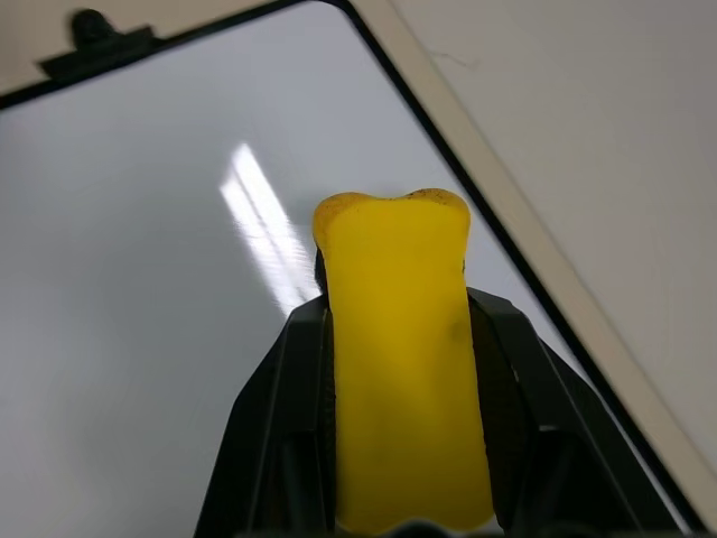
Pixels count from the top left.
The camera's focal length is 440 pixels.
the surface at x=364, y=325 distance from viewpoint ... 8.3 centimetres
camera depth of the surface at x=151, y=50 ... 12.8 centimetres
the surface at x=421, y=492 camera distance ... 7.5 centimetres
